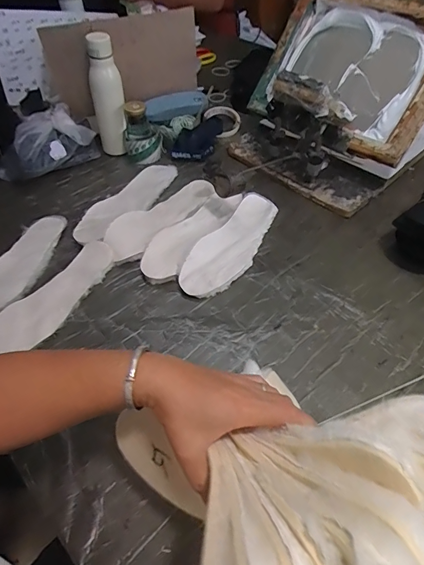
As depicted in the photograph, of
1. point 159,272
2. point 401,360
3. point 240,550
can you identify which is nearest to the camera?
point 240,550

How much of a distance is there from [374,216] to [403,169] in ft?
0.56

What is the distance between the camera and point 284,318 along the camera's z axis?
1.953 ft

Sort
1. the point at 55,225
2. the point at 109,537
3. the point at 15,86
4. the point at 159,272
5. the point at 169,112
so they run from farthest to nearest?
1. the point at 15,86
2. the point at 169,112
3. the point at 55,225
4. the point at 159,272
5. the point at 109,537

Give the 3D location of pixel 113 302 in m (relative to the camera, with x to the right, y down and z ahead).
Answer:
(-0.160, 0.033, 0.627)

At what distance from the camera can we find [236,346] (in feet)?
1.86

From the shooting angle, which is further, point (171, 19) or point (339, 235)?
point (171, 19)

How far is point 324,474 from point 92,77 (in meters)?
0.83

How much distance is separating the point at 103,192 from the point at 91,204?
4.5 cm

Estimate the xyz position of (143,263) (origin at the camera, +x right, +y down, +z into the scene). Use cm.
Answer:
(-11.8, -3.3, 66.5)

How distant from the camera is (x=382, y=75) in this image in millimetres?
743

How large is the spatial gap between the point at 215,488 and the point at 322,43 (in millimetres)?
868

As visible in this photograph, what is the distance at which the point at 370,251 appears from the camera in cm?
67.5

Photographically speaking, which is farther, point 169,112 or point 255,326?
point 169,112

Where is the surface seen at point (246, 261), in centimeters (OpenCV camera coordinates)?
(5.8, -3.5, 65.2)

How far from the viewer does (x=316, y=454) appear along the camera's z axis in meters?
0.29

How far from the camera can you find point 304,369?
0.54m

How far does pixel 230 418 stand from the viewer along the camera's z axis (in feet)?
1.04

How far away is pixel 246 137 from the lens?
0.92m

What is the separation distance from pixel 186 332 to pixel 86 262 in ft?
0.72

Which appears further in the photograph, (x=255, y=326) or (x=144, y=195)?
(x=144, y=195)

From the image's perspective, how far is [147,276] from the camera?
2.130 feet

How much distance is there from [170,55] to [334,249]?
54.9cm
